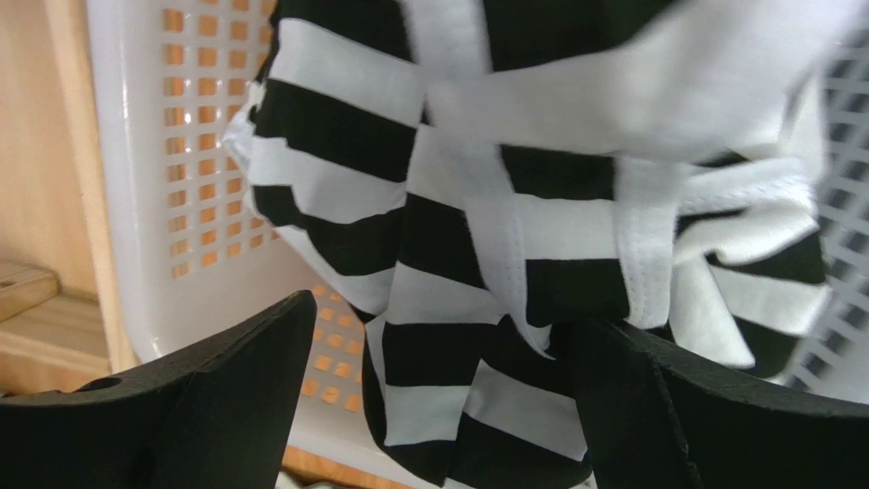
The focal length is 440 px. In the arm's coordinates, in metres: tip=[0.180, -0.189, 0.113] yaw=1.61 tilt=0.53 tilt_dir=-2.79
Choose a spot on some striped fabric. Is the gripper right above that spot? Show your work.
Striped fabric: pixel (459, 255)
Where the gripper would land: (438, 304)
Gap right in the picture ≈ 0.009 m
Gap up in the picture ≈ 0.027 m
Picture right, in the arm's axes = (cos(yaw), sin(yaw)) = (cos(1.61), sin(1.61)) = (-0.039, 0.999)
Picture up, in the arm's axes = (-sin(yaw), cos(yaw)) = (-0.999, -0.039)
Move = gap right · picture right + gap up · picture up = 0.009 · (-0.039, 0.999) + 0.027 · (-0.999, -0.039) = (-0.027, 0.008) m
New position = tip + move = (0.180, -0.189) + (-0.027, 0.008) = (0.153, -0.181) m
Length of the move = √((-0.027)² + 0.008²) = 0.028 m
Lined up (within 0.02 m)? 0.028 ≥ 0.02, so no
